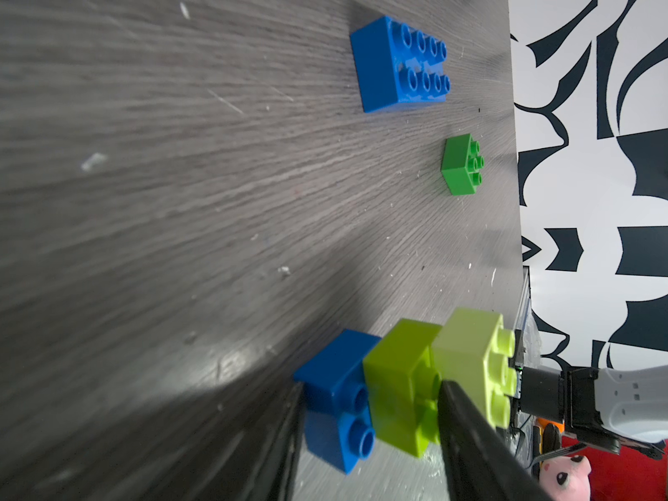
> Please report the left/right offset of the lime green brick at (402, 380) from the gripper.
1.2 centimetres right
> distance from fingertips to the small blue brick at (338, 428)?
1.6 centimetres
